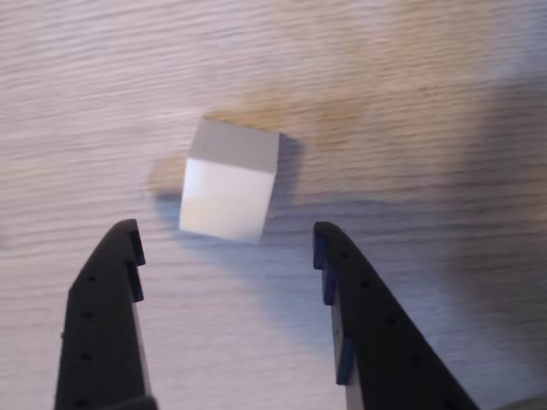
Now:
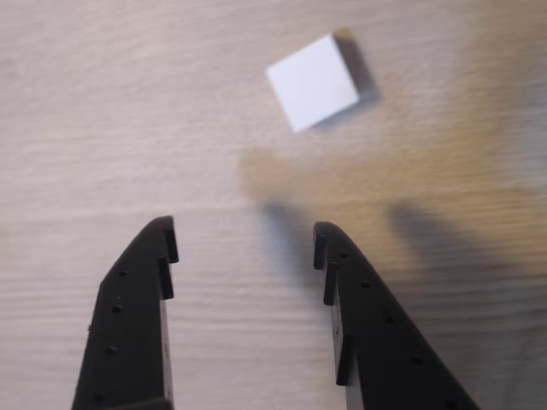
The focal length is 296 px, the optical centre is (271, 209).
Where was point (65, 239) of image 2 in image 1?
[61, 125]
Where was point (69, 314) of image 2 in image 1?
[97, 227]
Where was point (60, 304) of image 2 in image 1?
[81, 216]
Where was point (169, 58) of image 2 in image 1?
out of view
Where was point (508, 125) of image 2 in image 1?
out of view
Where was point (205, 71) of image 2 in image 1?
out of view
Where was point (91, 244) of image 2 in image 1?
[102, 128]
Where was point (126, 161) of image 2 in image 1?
out of view
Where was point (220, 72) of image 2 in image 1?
out of view
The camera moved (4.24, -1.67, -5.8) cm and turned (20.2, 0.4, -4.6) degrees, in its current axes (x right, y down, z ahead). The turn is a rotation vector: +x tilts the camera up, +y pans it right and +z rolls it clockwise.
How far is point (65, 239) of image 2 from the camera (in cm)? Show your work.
Match in image 1: (61, 125)
Lens distortion: small
Corrected for the turn = (61, 125) rotated by (-20.2, -0.4, 4.6) degrees = (70, 215)
Disparity in y = 215 − 239 = -24 px
Pixels from centre = 215 − 209 = 6 px
Depth = (focal length × move down − pixels from centre × move ahead) ÷ disparity = (296 × (-1.67) − 6 × (-5.8)) ÷ (-24) = (-494.32 − (-34.8)) ÷ (-24) = -459.52 ÷ (-24) = 19.1 cm
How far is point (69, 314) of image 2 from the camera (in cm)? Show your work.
Match in image 1: (97, 227)
Lens distortion: small
Corrected for the turn = (97, 227) rotated by (-20.2, -0.4, 4.6) degrees = (75, 323)
Disparity in y = 323 − 314 = 9 px, too small to triangulate
Estimated depth ≈ 19.0 cm
